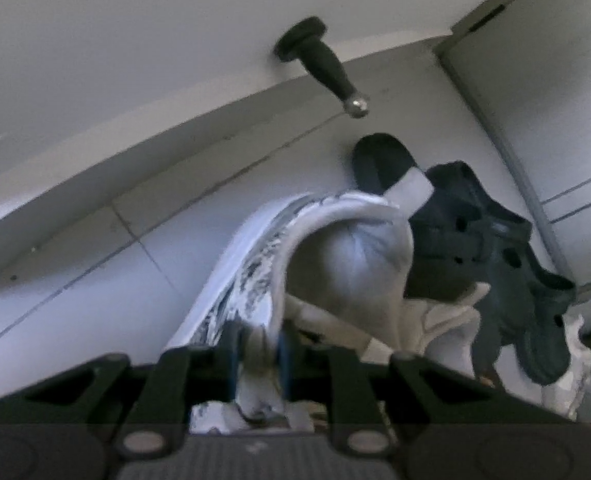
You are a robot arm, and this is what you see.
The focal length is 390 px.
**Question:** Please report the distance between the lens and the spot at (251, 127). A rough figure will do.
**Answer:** Approximately 34 centimetres

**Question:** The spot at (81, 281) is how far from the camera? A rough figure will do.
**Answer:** Approximately 21 centimetres

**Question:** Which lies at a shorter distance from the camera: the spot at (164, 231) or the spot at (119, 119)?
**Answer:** The spot at (119, 119)

